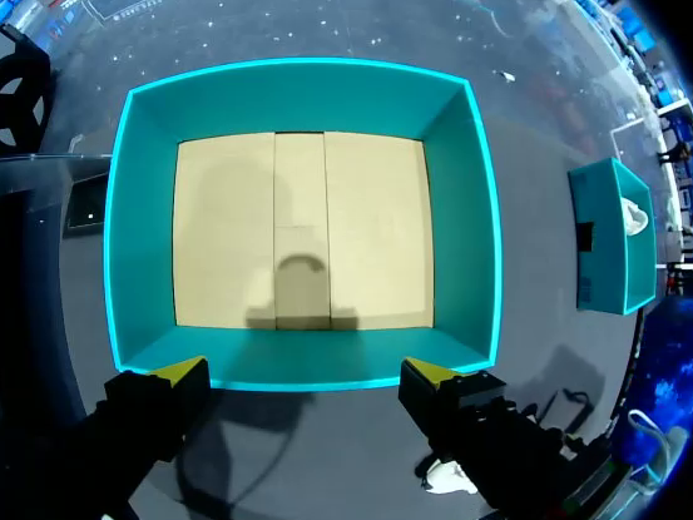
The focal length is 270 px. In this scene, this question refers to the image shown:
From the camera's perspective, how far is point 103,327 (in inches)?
11.08

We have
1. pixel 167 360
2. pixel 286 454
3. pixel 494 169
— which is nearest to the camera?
pixel 167 360

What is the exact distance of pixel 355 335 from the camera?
316 millimetres

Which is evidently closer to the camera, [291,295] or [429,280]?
[291,295]

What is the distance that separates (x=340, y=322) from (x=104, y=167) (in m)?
0.45

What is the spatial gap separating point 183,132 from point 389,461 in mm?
598

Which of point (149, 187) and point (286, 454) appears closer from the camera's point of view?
point (149, 187)

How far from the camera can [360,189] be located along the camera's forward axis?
340 millimetres

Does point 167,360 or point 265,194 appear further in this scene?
point 265,194

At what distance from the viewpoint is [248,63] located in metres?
0.19

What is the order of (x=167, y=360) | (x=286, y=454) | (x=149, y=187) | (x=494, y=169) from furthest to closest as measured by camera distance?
1. (x=494, y=169)
2. (x=286, y=454)
3. (x=149, y=187)
4. (x=167, y=360)

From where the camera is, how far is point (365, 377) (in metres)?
0.21

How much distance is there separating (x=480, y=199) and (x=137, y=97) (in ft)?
1.25

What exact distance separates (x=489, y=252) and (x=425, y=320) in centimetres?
15.3

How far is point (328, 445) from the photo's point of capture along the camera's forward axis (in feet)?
1.10

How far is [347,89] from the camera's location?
245 mm

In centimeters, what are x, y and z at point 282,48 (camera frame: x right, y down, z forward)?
(-9.4, -35.8, 33.2)

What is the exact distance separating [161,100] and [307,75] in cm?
16.7

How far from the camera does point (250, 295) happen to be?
318 mm

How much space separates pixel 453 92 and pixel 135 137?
0.35 metres

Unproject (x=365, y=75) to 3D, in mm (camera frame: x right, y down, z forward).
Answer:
(24, -186, 222)

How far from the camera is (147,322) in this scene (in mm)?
230

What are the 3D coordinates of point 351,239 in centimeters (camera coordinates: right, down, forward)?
(0.6, -2.6, 33.8)
